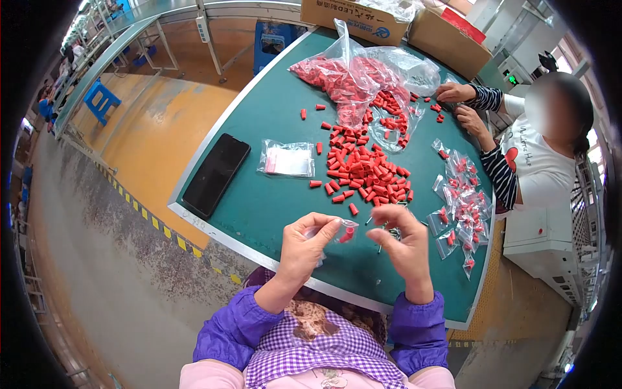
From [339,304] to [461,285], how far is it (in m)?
0.30

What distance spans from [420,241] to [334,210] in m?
0.18

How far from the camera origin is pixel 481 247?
1.283 ft

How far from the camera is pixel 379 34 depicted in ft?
1.67

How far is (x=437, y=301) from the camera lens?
0.24m

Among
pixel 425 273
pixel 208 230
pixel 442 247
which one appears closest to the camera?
pixel 425 273

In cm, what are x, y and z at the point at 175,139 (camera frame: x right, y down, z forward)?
(-116.2, -49.1, 128.6)

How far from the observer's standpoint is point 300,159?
0.38 meters

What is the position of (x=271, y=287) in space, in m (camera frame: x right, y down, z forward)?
(-0.065, 0.129, 0.264)

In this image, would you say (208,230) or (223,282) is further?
(223,282)

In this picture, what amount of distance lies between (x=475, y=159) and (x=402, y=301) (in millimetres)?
501

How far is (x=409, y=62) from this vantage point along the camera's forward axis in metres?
0.42

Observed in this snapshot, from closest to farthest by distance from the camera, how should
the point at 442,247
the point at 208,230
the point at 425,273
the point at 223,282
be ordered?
the point at 425,273, the point at 208,230, the point at 442,247, the point at 223,282

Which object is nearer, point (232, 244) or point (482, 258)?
point (232, 244)

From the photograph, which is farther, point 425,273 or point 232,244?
point 232,244

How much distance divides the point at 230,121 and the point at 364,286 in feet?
1.48

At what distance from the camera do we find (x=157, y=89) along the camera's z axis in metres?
1.41

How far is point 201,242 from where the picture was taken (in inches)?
43.90

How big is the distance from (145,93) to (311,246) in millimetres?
2659

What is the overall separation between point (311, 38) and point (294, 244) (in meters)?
0.68

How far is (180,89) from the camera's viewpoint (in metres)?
1.39

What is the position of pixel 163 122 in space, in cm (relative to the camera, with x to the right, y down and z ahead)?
(-139.1, -69.0, 130.9)

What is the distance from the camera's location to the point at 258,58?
1.22 m
